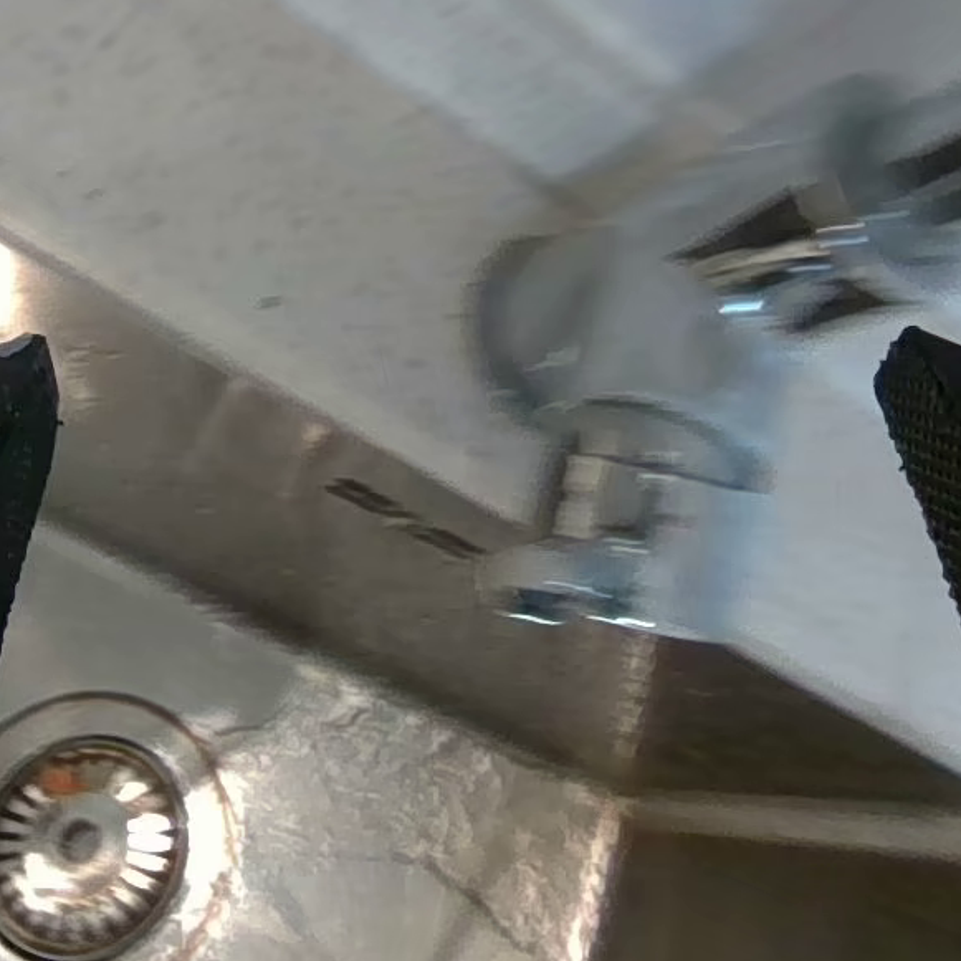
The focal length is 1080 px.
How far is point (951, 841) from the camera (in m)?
0.377
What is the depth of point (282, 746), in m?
0.459
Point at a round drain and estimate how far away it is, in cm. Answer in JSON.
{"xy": [83, 841], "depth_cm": 42.0}
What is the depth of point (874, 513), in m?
0.344
